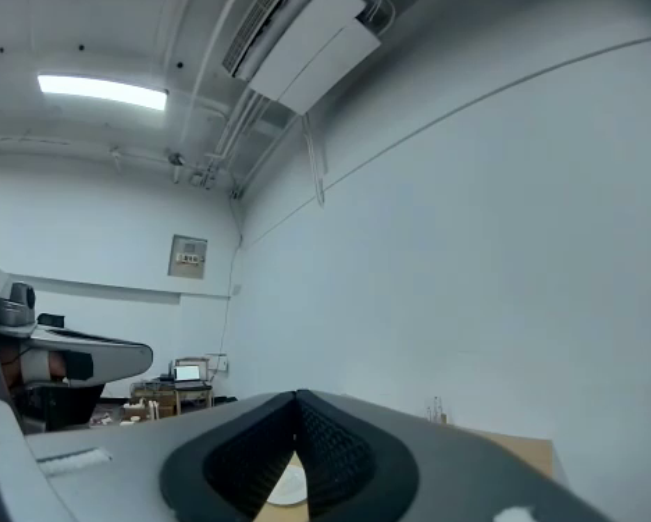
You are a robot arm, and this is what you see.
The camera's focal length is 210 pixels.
How distant is the point at <242, 185> from the point at <469, 416> (meters)?
=> 2.87 m
Is the point at <469, 416> more remote from the camera than the point at <427, 252>? True or false?
=> false
From where this photo was taken, how far away is the point at <242, 185> (meters)?
=> 2.47 m
So how far away from us is the point at <351, 306> in this picture (meters)?
=> 1.09 m
How far does the camera sit from the point at <194, 274> (meters)?
=> 2.11 m
What's the z-distance of the point at <230, 181> from the camera (meters)?
=> 2.43 m
Say the depth of the point at <260, 187>. In meters, please.
=> 2.31 m
I'd like to know the distance between the point at <230, 181> and the point at <427, 252>. In meters, please.
=> 2.44 m
